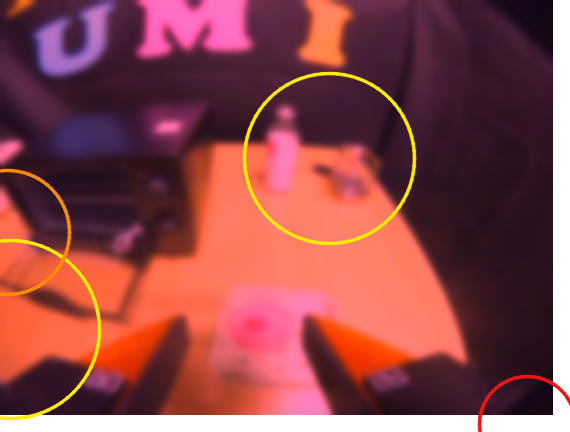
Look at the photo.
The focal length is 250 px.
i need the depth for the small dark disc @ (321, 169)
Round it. About 60 centimeters
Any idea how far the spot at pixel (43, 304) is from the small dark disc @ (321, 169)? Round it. About 66 centimeters
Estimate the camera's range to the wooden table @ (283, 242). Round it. About 40 centimeters
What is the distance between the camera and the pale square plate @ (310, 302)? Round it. About 31 centimeters
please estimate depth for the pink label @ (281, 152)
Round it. About 46 centimeters
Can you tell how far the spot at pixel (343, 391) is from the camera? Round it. About 6 centimeters
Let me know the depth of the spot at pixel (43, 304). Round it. About 23 centimeters
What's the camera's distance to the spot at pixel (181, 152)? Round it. About 25 centimeters
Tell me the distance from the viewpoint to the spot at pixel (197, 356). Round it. About 23 centimeters
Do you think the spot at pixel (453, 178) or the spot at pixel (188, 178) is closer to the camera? The spot at pixel (188, 178)
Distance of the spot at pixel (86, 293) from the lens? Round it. About 27 centimeters
